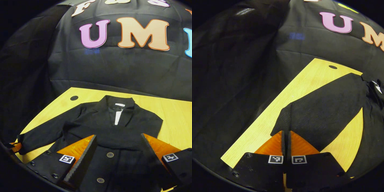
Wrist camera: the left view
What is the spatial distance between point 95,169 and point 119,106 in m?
0.349

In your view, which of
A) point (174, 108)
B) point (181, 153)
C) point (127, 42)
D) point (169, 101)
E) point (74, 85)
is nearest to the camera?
point (181, 153)

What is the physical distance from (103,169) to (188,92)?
74.7 cm

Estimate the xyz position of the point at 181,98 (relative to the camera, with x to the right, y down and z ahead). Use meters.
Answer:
(0.627, 0.000, 0.463)

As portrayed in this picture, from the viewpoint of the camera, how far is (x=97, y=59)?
27.69 inches

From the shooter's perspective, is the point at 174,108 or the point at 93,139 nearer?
the point at 93,139

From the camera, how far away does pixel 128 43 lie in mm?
521

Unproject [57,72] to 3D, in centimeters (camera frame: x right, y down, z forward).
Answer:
(-46.3, -32.2, 98.3)

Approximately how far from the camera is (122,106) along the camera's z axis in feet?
1.452

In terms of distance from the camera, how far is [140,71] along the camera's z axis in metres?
0.583

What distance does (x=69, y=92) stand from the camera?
2.237 ft

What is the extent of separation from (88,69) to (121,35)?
42.9cm

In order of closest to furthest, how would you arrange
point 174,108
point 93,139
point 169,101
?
1. point 93,139
2. point 174,108
3. point 169,101

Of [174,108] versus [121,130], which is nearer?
[121,130]

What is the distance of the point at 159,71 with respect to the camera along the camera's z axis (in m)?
0.501

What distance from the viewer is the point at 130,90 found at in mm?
698

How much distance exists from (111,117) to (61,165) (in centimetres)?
35.2

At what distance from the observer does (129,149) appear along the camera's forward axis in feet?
0.734

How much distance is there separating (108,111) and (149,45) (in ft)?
1.810

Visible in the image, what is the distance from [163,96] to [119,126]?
1.627 ft

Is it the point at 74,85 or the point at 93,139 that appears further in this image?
the point at 74,85

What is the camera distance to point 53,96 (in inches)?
43.44

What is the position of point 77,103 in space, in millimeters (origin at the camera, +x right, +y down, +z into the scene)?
(-108, 48, 526)
